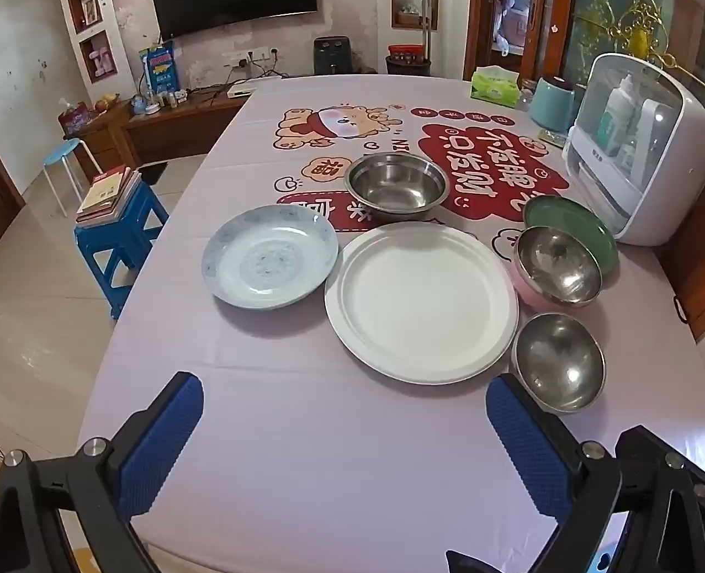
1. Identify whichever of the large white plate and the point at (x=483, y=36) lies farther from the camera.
point at (x=483, y=36)
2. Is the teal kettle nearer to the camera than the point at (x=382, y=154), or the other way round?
point at (x=382, y=154)
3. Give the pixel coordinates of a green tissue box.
(x=496, y=88)
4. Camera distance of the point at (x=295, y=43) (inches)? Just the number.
70
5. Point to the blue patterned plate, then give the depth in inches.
(x=270, y=256), 17 inches
